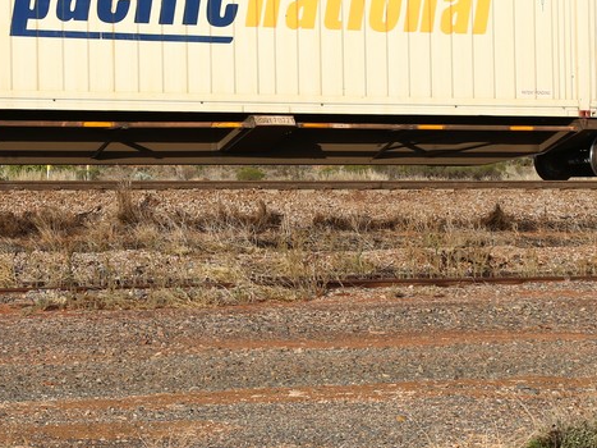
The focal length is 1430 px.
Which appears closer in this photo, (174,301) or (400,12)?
(174,301)

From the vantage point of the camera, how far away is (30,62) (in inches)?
708

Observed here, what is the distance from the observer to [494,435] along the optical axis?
283 inches

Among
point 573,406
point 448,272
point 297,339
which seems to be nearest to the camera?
point 573,406

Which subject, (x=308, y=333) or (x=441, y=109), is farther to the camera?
(x=441, y=109)

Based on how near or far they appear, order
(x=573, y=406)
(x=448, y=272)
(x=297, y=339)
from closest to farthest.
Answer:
(x=573, y=406) → (x=297, y=339) → (x=448, y=272)

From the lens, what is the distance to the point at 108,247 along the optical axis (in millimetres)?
16643

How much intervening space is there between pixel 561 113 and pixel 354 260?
649 centimetres

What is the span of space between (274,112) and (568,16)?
194 inches

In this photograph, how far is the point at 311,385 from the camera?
9139mm

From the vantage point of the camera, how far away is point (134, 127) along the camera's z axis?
18739 millimetres

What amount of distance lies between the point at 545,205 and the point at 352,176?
11.3 m

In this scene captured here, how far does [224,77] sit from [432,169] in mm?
18640

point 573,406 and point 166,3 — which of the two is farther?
point 166,3

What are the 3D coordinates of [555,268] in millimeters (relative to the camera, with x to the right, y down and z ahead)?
(2966, 502, 16676)

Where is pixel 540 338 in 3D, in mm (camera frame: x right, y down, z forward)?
(1906, 898, 11433)

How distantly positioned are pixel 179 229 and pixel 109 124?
5.61ft

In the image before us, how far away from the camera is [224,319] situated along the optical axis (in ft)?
39.8

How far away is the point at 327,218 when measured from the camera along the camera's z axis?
769 inches

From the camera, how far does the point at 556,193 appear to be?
907 inches

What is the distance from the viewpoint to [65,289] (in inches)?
535

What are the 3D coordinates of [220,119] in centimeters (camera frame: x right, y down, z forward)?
(-106, -141, 1927)

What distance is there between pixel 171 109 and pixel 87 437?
11611 mm
